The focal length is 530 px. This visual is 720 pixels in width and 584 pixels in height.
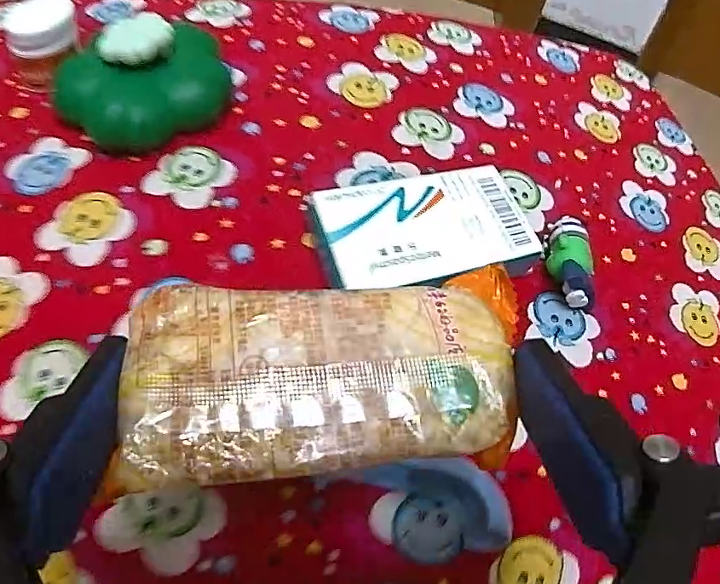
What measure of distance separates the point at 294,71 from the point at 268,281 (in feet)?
0.454

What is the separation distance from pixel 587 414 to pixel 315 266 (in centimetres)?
14.0

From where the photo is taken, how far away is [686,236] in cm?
26.3

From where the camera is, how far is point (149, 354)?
0.331 feet

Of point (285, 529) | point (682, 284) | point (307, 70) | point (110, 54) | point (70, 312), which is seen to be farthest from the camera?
point (307, 70)

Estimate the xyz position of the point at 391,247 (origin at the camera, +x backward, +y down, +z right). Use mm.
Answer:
(-197, -17, 12)

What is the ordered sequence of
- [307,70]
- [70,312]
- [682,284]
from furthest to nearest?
[307,70], [682,284], [70,312]

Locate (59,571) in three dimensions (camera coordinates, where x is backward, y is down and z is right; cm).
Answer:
(-13.0, 9.5, -9.2)

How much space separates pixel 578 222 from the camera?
0.753 feet

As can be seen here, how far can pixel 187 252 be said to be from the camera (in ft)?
0.666

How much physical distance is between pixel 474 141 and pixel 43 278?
0.221 metres

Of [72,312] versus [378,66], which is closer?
[72,312]

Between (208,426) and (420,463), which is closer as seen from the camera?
(208,426)

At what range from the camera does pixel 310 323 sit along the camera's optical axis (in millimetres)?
111

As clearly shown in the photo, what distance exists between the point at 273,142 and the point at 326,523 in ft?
0.565

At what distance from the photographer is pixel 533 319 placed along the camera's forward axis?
0.215m

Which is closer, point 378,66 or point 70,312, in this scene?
point 70,312

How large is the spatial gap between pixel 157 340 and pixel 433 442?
0.198ft

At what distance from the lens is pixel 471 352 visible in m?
0.113

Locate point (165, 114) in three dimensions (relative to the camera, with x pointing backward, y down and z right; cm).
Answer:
(-22.1, -8.0, -9.0)

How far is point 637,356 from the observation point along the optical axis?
214 mm

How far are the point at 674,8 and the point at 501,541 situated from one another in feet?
5.311

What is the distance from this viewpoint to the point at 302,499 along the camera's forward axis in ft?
0.529
